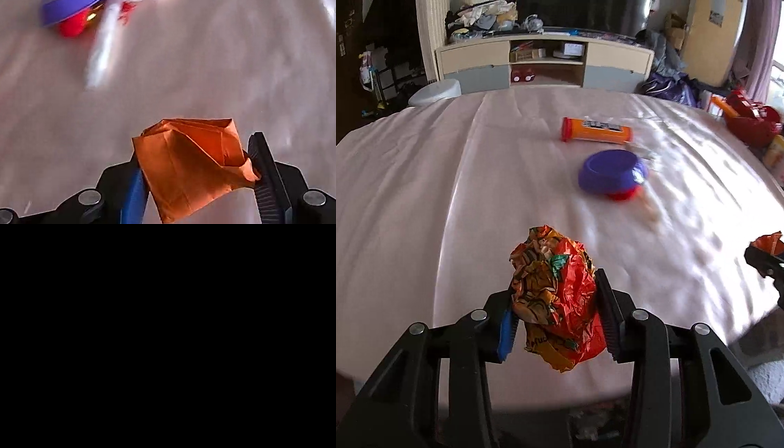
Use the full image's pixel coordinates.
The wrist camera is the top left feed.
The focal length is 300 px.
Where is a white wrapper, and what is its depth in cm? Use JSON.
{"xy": [102, 41], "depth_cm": 21.1}
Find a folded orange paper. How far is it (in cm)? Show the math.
Location: (195, 162)
Opposite edges: (146, 181), (239, 139)
Apparent size = √((239 - 146)² + (181 - 139)²) = 102 px
True size ≈ 3.3 cm
Distance = focal length · true size / apparent size = 300 · 3.3 / 102 = 9.7 cm
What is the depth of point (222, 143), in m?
0.092
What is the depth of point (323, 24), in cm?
21.9
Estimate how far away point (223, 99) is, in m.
0.185
